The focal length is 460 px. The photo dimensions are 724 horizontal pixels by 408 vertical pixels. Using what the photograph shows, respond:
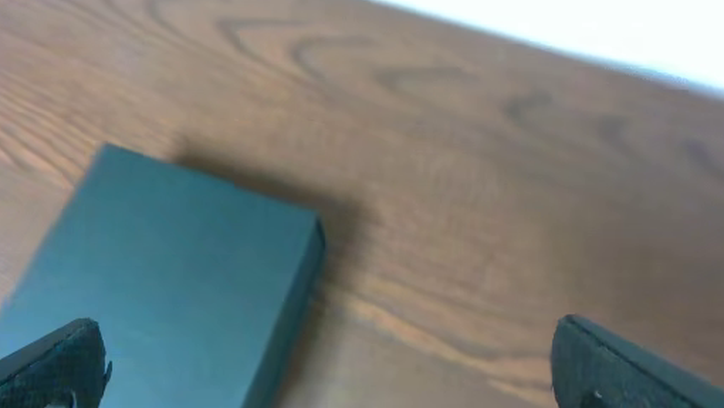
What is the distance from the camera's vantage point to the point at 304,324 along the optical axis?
40.3 centimetres

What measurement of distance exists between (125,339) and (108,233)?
0.084 metres

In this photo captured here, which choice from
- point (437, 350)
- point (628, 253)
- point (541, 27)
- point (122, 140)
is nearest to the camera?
point (437, 350)

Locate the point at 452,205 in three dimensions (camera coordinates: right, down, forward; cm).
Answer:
(8.3, 0.1, 44.4)

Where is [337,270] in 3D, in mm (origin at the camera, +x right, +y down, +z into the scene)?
(-24, 60, 421)

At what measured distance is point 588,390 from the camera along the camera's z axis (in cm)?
8.8

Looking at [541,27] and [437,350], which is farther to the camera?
[541,27]

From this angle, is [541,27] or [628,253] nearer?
[628,253]

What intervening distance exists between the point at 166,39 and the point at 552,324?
0.502 m

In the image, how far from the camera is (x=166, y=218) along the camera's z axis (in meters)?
0.350

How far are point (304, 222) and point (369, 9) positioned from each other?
307 millimetres

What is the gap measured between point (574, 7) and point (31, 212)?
23.16 inches

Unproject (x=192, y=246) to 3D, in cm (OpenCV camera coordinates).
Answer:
(-12.9, 3.2, 34.1)

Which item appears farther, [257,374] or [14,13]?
[14,13]

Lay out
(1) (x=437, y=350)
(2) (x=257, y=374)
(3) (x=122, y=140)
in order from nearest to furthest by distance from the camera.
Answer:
(2) (x=257, y=374) → (1) (x=437, y=350) → (3) (x=122, y=140)

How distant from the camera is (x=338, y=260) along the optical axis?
0.424 meters

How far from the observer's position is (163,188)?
35.9 cm

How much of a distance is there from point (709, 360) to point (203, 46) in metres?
0.565

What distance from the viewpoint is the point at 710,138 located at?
1.539 feet

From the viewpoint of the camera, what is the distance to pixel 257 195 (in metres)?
0.358

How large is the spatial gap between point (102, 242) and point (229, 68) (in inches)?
9.77

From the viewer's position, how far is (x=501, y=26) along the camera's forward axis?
1.701 feet

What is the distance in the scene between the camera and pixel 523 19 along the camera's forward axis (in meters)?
0.503
